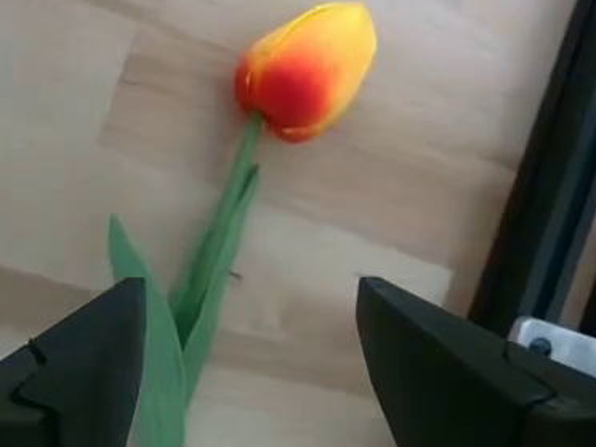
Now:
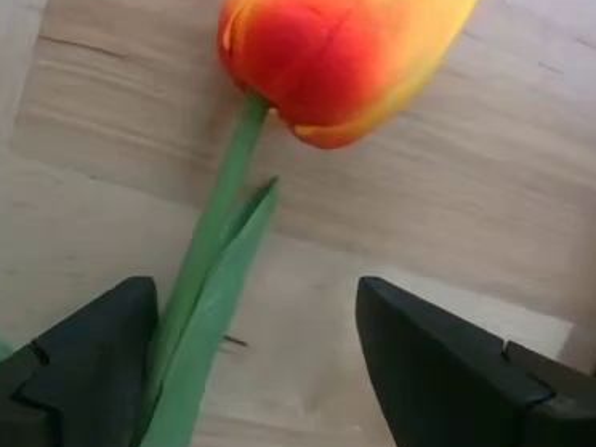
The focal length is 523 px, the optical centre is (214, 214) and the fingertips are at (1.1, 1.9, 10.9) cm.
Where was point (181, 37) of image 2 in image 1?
[199, 81]
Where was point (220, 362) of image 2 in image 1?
[225, 290]
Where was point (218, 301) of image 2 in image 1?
[226, 251]
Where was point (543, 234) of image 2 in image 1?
[429, 210]
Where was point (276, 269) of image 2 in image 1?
[260, 227]
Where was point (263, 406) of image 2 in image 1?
[253, 323]
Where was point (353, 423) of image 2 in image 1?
[313, 338]
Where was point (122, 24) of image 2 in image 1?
[167, 74]
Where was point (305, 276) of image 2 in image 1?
[278, 232]
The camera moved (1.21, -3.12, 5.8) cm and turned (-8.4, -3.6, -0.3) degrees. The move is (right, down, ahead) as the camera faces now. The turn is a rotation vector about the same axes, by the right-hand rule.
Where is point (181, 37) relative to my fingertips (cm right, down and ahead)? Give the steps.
Same point in image 1: (199, 81)
Lens distortion: small
Without the rotation = (199, 81) rotated by (8.4, 3.6, 0.3) degrees = (233, -4)
Shift in x = 233 − 181 = 52 px
Pixels from centre = 233 − 214 = 19 px
Depth = (focal length × move right − pixels from centre × move ahead) / shift = (523 × 1.21 − 19 × 5.8) / 52 = (632.83 − 110.2) / 52 = 522.63 / 52 = 10.1 cm
Right of the camera = (x − centre x) × depth / focal length = (181 − 214) × 10.1 / 523 = -0.6 cm
Down from the camera = (y − centre y) × depth / focal length = (37 − 214) × 10.1 / 523 = -3.4 cm
From the fingertips = (right, down, depth) − fingertips = (-0.6, -3.4, 10.1) − (1.1, 1.9, 10.9) = (-1.7, -5.3, -0.8) cm
Would the fingertips close on that exact spot? no
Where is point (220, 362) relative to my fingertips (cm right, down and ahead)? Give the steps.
Same point in image 1: (225, 290)
Lens distortion: small
Without the rotation = (225, 290) rotated by (8.4, 3.6, 0.3) degrees = (258, 213)
Shift in y = 213 − 362 = -149 px
Pixels from centre = 213 − 214 = -1 px
Depth = (focal length × move down − pixels from centre × move ahead) / shift = (523 × (-3.12) − (-1) × 5.8) / (-149) = (-1631.76 − (-5.8)) / (-149) = -1625.96 / (-149) = 10.9 cm
Right of the camera = (x − centre x) × depth / focal length = (220 − 214) × 10.9 / 523 = 0.1 cm
Down from the camera = (y − centre y) × depth / focal length = (362 − 214) × 10.9 / 523 = 3.1 cm
From the fingertips = (right, down, depth) − fingertips = (0.1, 3.1, 10.9) − (1.1, 1.9, 10.9) = (-1.0, 1.2, 0.0) cm
Would the fingertips close on that exact spot? maybe
